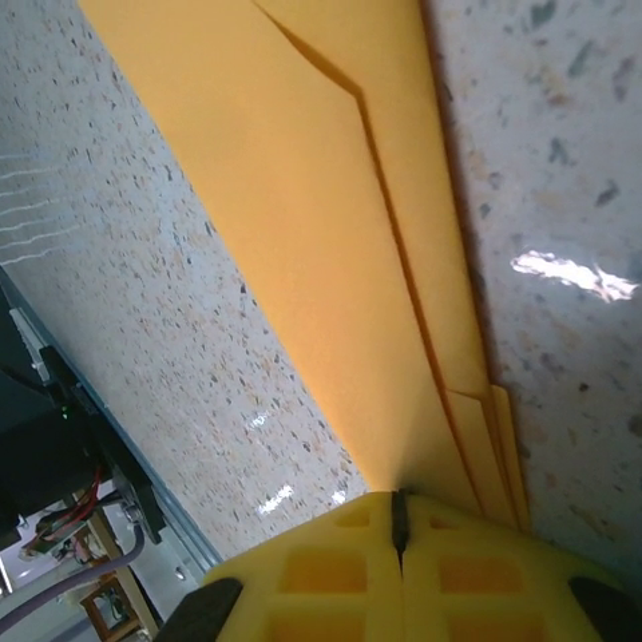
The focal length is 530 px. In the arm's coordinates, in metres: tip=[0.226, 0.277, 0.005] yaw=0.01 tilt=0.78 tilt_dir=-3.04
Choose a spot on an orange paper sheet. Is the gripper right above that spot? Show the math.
Orange paper sheet: pixel (293, 107)
Where the gripper would land: (414, 513)
Error right in the image ≈ -0.017 m
Error up in the image ≈ 0.068 m
Image right, in the arm's axes = (cos(yaw), sin(yaw)) = (cos(0.01), sin(0.01)) = (1.000, 0.010)
Image up, in the arm's axes = (-sin(yaw), cos(yaw)) = (-0.010, 1.000)
Move = error right × image right + error up × image up = -0.017 × (1.000, 0.010) + 0.068 × (-0.010, 1.000) = (-0.018, 0.068) m
Goal = tip + move = (0.226, 0.277) + (-0.018, 0.068) = (0.208, 0.345) m
Length of the move = √((-0.018)² + 0.068²) = 0.070 m
Lined up (within 0.02 m)? 0.070 ≥ 0.02, so no
